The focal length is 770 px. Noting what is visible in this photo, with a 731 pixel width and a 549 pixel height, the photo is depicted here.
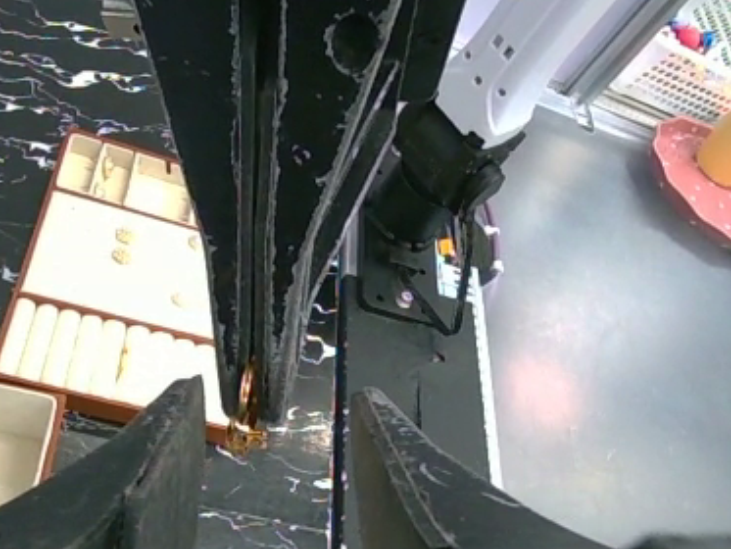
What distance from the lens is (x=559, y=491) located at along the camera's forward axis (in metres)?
0.596

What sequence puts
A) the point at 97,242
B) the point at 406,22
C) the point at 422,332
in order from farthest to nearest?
the point at 422,332
the point at 97,242
the point at 406,22

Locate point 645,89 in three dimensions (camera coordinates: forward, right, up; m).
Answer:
(1.004, 0.349, 0.232)

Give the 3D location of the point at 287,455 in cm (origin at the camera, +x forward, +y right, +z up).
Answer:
(51.0, -5.3, -12.3)

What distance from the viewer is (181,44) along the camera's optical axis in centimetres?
11.9

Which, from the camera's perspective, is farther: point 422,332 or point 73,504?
point 422,332

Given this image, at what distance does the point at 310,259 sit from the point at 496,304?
54.9 centimetres

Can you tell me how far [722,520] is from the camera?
659 millimetres

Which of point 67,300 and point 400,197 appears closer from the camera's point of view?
point 67,300

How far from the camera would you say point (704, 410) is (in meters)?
0.730

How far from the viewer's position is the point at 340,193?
160 millimetres

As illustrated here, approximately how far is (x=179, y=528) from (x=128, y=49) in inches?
24.60

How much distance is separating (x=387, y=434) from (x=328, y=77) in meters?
0.056

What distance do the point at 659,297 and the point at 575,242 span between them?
0.103 m

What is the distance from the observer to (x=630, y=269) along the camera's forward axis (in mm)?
801

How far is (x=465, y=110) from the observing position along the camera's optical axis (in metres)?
0.547

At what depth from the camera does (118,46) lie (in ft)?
2.154

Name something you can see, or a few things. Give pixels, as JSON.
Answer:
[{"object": "tiny coppery ring", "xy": [249, 397]}]
